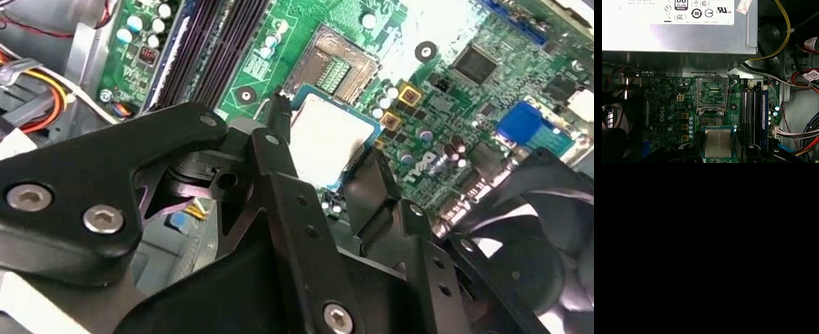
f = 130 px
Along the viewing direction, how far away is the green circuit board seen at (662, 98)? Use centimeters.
22.8 cm
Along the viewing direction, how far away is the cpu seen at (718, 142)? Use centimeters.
14.9 cm
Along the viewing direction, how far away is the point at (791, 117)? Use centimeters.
24.5 cm
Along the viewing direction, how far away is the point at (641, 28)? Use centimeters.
8.8 cm
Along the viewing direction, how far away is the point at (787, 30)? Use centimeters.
16.8 cm
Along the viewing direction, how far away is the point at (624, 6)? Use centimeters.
8.8 cm
